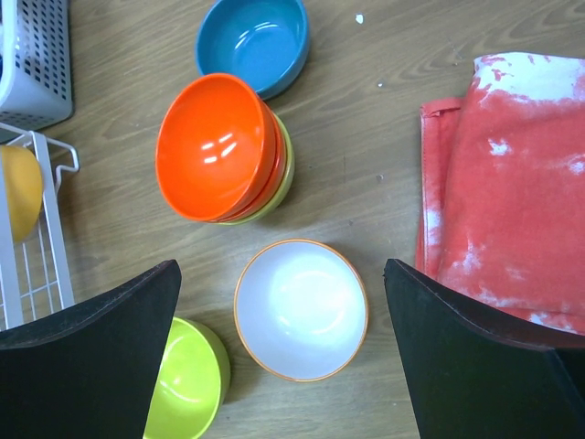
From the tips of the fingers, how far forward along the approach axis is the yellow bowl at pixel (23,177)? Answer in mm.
Around 191 mm

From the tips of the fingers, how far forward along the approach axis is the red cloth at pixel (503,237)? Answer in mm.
Around 63 mm

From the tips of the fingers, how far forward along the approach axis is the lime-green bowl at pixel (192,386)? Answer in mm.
Around 24 mm

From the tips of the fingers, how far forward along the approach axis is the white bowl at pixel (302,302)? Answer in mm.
Around 75 mm

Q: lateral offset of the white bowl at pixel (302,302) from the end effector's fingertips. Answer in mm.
Right 13 mm

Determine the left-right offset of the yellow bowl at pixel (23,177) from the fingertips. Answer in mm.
Left 272 mm

